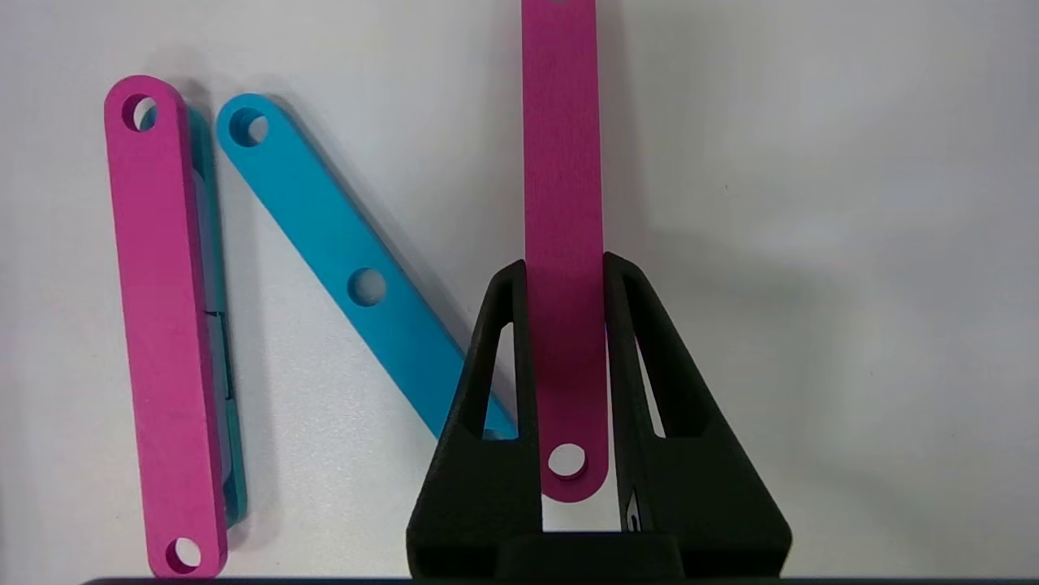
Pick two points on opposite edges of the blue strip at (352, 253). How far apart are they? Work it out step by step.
True size ~ 1.9 cm
Endpoints: (319, 279), (379, 234)
Size in the image = sqrt((379 - 319)**2 + (279 - 234)**2) = 75 px
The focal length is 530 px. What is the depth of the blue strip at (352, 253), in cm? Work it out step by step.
Depth = focal length * true size / size in the image = 530 * 1.9 / 75 = 13.4 cm
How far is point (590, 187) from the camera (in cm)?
12.1
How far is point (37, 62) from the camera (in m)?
0.144
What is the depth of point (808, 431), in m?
0.132
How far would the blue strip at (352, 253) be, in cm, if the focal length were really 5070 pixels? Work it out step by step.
Depth = focal length * true size / size in the image = 5070 * 1.9 / 75 = 128.4 cm
